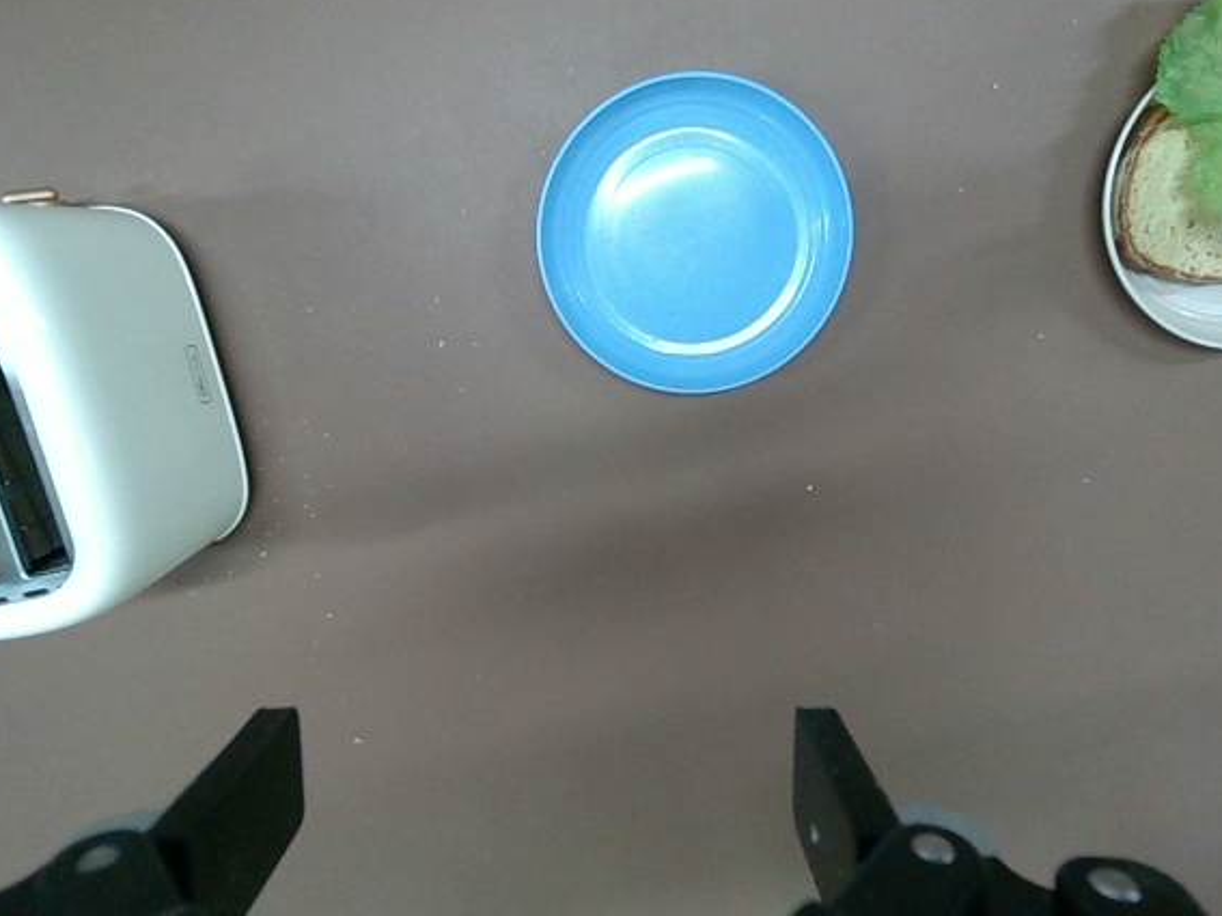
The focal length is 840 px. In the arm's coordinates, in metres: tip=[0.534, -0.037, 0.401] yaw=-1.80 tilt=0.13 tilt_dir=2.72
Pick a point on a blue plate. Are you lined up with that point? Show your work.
Blue plate: at (695, 205)
Going straight down, the gripper lands at: (603, 369)
Gap right in the image ≈ 0.060 m
Gap up in the image ≈ 0.107 m
Image right, in the arm's axes = (cos(yaw), sin(yaw)) = (cos(-1.80), sin(-1.80)) = (-0.227, -0.974)
Image up, in the arm's axes = (-sin(yaw), cos(yaw)) = (0.974, -0.227)
Move = gap right × image right + gap up × image up = 0.060 × (-0.227, -0.974) + 0.107 × (0.974, -0.227) = (0.091, -0.083) m
New position = tip + move = (0.534, -0.037) + (0.091, -0.083) = (0.625, -0.120) m
Length of the move = √(0.091² + (-0.083)²) = 0.123 m
Lined up (within 0.02 m)? 0.123 ≥ 0.02, so no
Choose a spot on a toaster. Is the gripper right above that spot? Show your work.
Toaster: at (63, 356)
Going straight down, the gripper lands at: (603, 369)
Gap right in the image ≈ -0.261 m
Gap up in the image ≈ 0.037 m
Image right, in the arm's axes = (cos(yaw), sin(yaw)) = (cos(-1.80), sin(-1.80)) = (-0.227, -0.974)
Image up, in the arm's axes = (-sin(yaw), cos(yaw)) = (0.974, -0.227)
Move = gap right × image right + gap up × image up = -0.261 × (-0.227, -0.974) + 0.037 × (0.974, -0.227) = (0.095, 0.246) m
New position = tip + move = (0.534, -0.037) + (0.095, 0.246) = (0.629, 0.209) m
Length of the move = √(0.095² + 0.246²) = 0.264 m
Lined up (within 0.02 m)? 0.264 ≥ 0.02, so no
